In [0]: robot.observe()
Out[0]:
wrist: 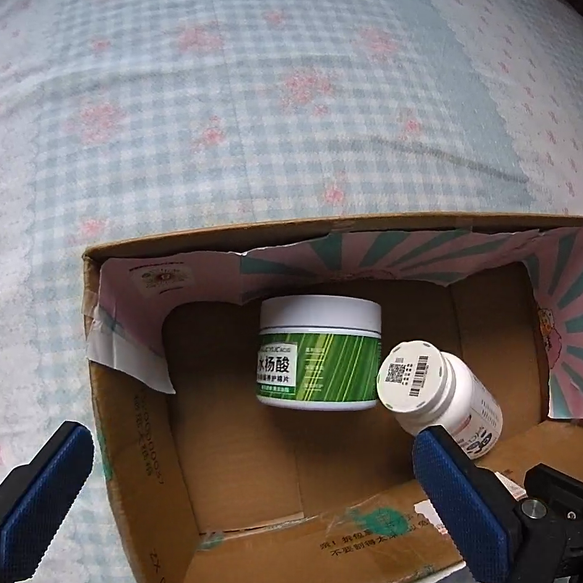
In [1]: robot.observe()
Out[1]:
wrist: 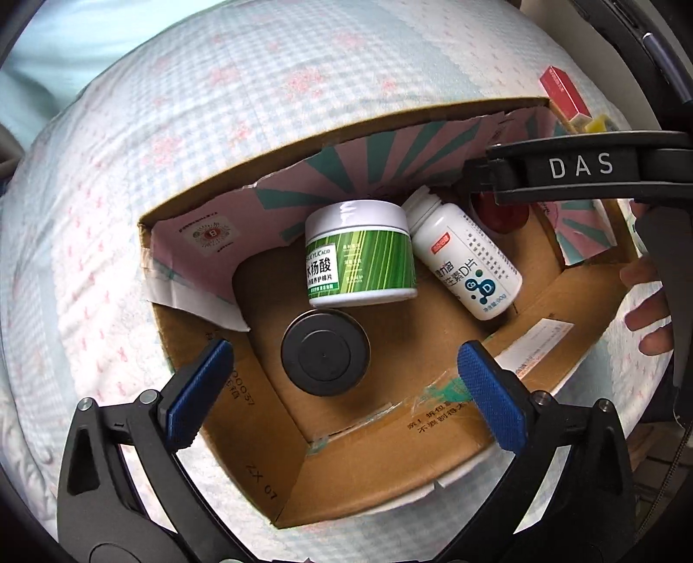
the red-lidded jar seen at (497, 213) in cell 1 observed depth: 186 mm
